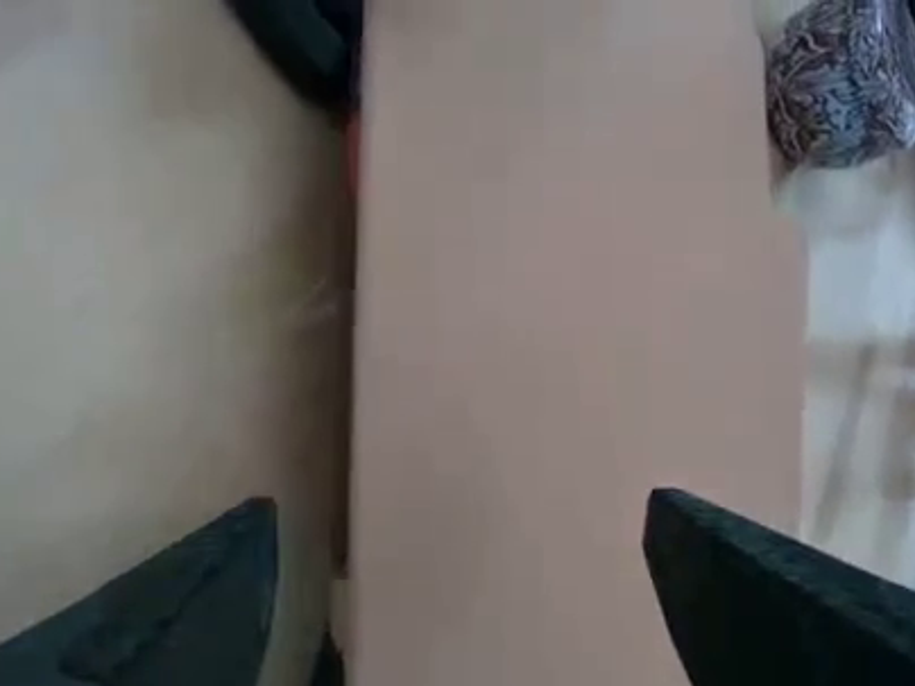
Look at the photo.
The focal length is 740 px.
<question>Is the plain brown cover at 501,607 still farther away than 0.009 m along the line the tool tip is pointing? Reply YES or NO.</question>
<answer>YES</answer>
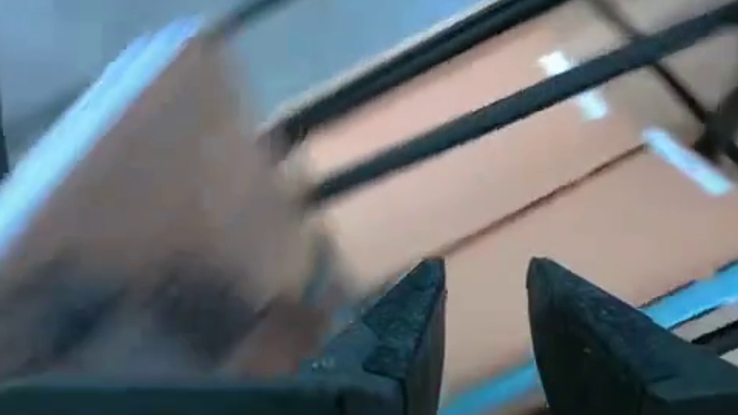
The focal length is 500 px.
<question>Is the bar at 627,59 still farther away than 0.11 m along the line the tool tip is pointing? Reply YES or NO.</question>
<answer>YES</answer>
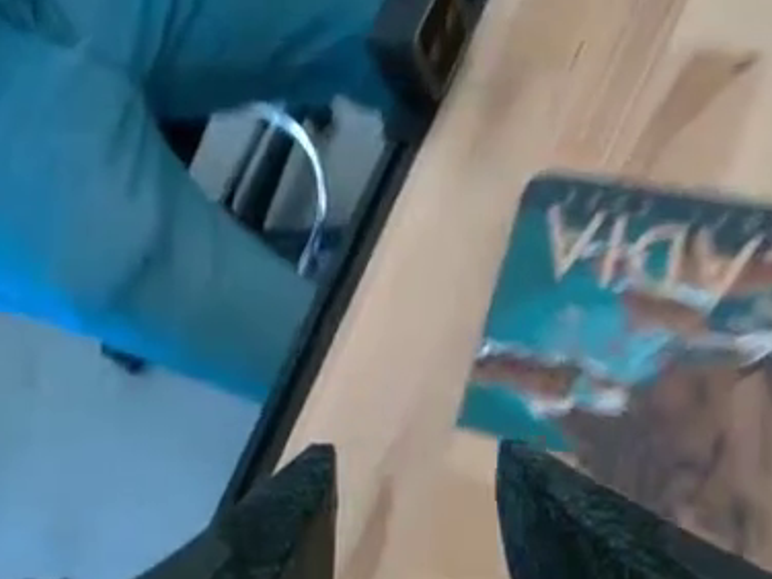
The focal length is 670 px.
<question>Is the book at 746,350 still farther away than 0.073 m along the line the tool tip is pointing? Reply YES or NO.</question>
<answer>YES</answer>
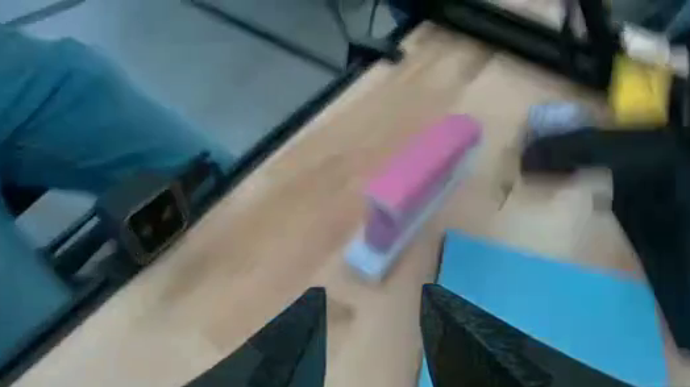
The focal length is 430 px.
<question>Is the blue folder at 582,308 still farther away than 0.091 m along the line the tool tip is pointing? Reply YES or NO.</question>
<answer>YES</answer>
